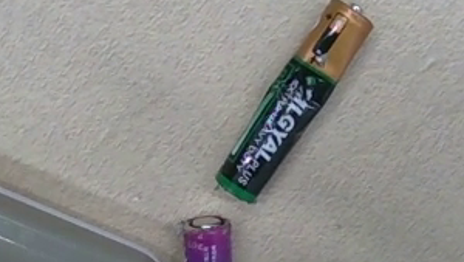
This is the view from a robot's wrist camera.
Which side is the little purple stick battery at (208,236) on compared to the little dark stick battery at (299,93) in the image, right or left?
left
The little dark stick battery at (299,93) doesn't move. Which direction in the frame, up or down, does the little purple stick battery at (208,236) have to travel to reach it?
up
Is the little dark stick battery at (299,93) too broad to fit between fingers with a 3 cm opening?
no
